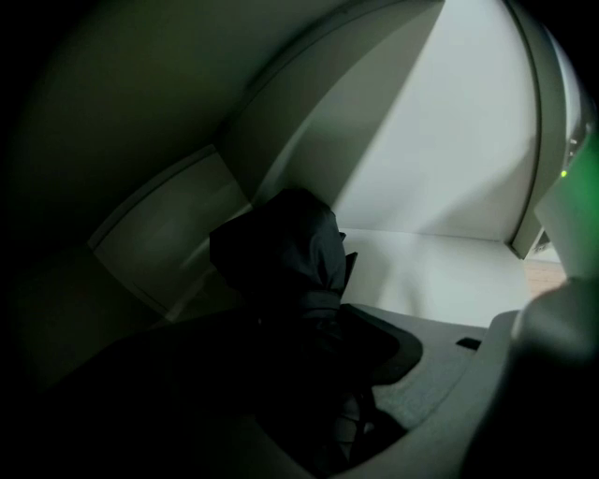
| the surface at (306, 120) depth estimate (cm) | 11.5 |
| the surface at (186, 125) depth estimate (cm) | 11.7 |
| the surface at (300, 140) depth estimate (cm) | 13.6 |
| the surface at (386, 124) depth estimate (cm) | 8.2 |
